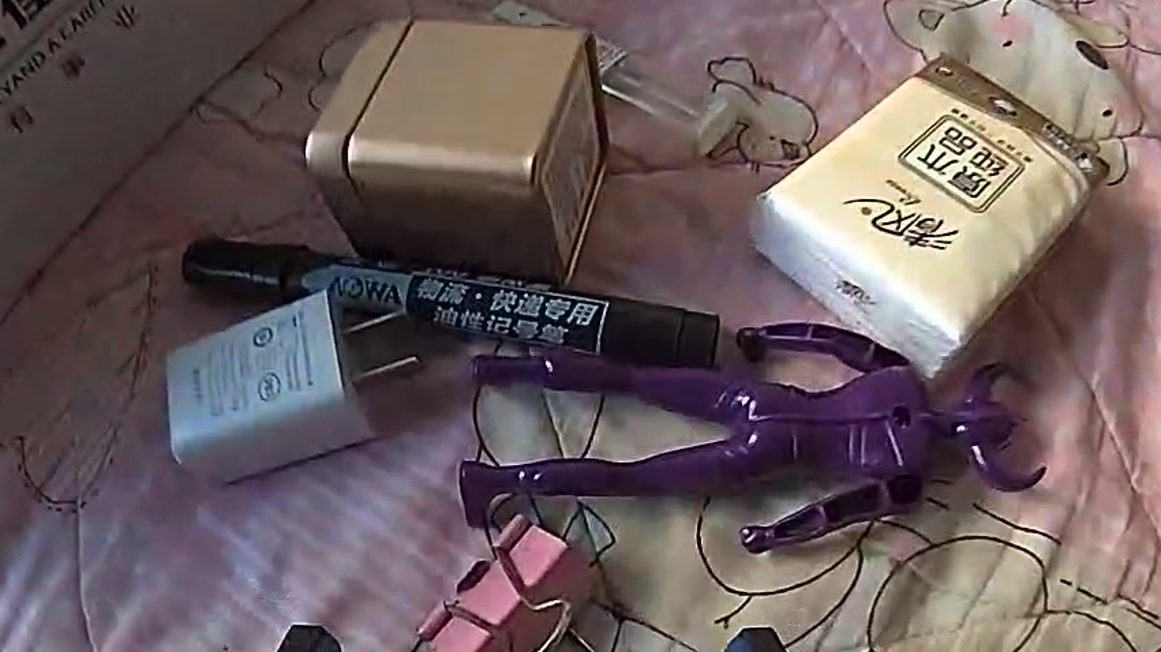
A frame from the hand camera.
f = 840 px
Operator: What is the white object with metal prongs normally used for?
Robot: Charging electronic devices
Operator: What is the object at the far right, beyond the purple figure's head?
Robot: A pack of tissues
Operator: Next: the marker at (450, 302) or the object at (512, 615), which is closer to the camera?
Robot: object at (512, 615)
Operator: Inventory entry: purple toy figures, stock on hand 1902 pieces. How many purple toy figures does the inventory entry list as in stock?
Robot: The entry lists 1902 pieces in stock.
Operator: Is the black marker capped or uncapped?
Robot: The black marker is capped.
